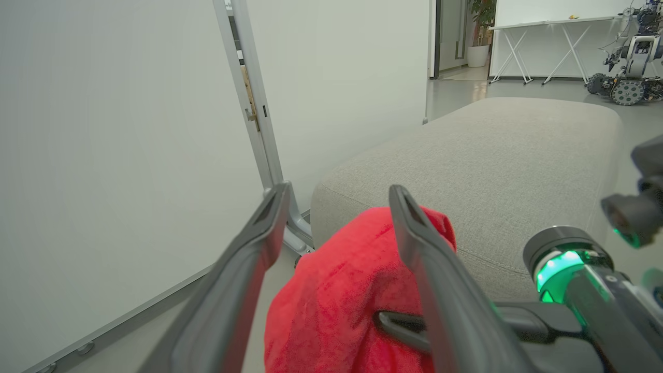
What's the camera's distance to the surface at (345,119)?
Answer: About 994 mm.
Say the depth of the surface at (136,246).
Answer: About 618 mm.
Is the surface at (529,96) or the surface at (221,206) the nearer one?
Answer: The surface at (221,206).
